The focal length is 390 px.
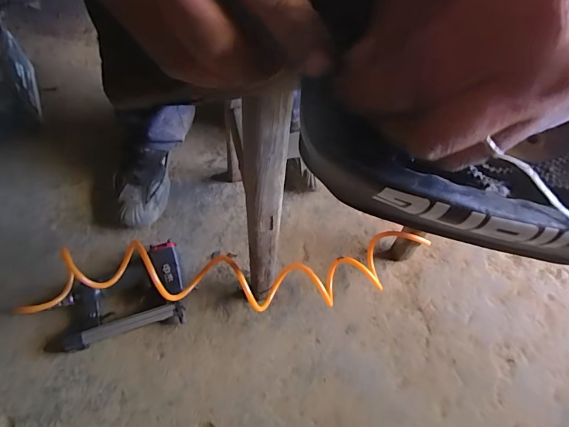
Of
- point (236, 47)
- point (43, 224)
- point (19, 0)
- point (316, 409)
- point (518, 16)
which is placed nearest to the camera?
point (518, 16)

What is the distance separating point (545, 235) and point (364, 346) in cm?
55.6

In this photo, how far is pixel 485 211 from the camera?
0.578 feet

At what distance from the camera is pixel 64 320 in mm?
657

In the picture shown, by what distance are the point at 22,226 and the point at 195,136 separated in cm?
37.4

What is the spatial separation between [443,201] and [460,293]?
2.066ft

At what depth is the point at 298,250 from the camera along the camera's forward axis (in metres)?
0.750

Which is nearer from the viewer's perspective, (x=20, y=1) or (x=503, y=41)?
(x=503, y=41)

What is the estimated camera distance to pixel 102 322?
0.650 metres

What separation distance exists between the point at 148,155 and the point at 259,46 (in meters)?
0.600

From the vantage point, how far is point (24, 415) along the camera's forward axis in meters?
0.612

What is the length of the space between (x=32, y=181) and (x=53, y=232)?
13.2 cm

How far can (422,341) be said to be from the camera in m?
0.694

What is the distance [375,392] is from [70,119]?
0.806 m

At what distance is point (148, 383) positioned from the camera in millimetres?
644

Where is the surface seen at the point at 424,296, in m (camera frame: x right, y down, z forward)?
(0.256, 0.152, 0.725)

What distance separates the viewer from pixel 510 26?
13.1 centimetres

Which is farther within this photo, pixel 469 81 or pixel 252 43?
pixel 252 43

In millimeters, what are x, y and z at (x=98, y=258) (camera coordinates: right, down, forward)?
(-345, 83, 715)

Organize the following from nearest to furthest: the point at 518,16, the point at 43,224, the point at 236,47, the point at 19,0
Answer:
the point at 518,16 → the point at 236,47 → the point at 43,224 → the point at 19,0

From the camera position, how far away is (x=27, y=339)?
2.103 feet

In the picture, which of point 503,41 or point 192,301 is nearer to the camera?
point 503,41

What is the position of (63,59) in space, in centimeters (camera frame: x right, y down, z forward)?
(-51.0, -35.6, 88.8)
